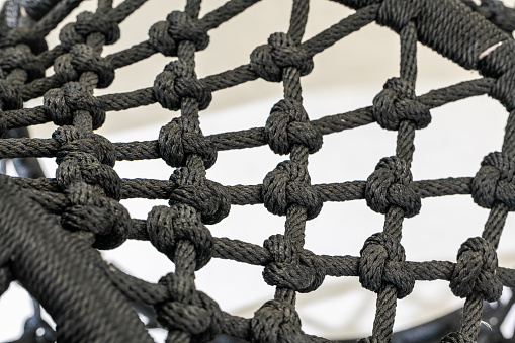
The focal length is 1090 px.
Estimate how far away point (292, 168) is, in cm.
57.6
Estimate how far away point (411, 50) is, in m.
0.62
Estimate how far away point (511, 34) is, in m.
0.65
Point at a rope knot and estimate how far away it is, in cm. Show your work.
Location: (96, 216)
Edges: (65, 192), (125, 239)
Size in the image = sqrt((125 - 65)**2 + (239 - 192)**2) = 76 px
Actual size ~ 3.5 cm
Distance = focal length * actual size / size in the image = 1090 * 3.5 / 76 = 50.2 cm
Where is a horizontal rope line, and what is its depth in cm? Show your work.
Location: (246, 193)
Edges: (19, 185), (468, 189)
Size in the image = sqrt((468 - 19)**2 + (189 - 185)**2) = 449 px
Actual size ~ 23.3 cm
Distance = focal length * actual size / size in the image = 1090 * 23.3 / 449 = 56.6 cm
